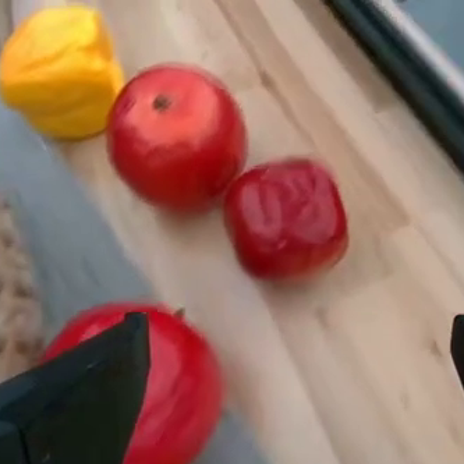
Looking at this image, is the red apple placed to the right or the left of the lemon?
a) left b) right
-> b
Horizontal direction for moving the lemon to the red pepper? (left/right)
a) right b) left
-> a
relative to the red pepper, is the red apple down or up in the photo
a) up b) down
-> a
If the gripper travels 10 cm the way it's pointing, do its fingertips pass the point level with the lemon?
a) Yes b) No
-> b
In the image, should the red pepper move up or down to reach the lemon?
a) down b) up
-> b
